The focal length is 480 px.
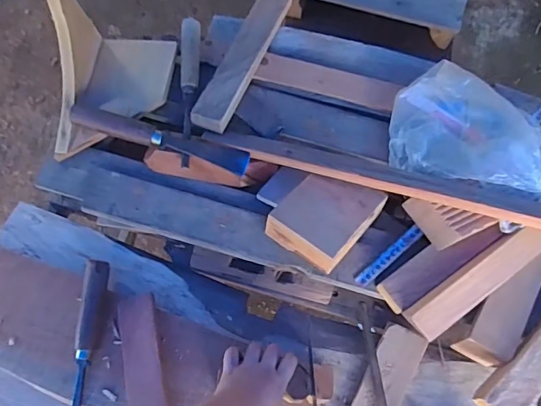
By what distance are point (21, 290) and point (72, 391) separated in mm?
173

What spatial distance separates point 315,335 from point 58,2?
597 mm

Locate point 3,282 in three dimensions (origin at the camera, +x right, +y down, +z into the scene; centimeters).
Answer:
(-39.4, 12.0, 71.8)

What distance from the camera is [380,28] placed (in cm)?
111.2

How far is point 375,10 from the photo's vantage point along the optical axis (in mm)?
1092

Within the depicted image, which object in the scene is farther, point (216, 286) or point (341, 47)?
point (341, 47)

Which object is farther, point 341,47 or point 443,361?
point 341,47

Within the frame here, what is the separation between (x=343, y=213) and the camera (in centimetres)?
67.1

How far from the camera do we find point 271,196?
0.728 metres

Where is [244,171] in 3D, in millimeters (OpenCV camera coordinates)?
(-36, -42, 696)

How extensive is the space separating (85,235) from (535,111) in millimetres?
744

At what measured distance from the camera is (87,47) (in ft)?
2.503

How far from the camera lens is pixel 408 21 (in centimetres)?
108.4

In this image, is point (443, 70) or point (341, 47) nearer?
point (443, 70)

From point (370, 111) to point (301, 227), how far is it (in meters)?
0.242

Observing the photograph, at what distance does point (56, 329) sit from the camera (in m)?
0.705

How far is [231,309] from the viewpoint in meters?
0.728

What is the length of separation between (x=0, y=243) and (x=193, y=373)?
352mm

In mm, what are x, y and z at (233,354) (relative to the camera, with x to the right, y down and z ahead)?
(-47, 197, 608)

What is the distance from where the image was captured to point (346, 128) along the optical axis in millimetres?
760

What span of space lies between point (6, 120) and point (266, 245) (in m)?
1.257
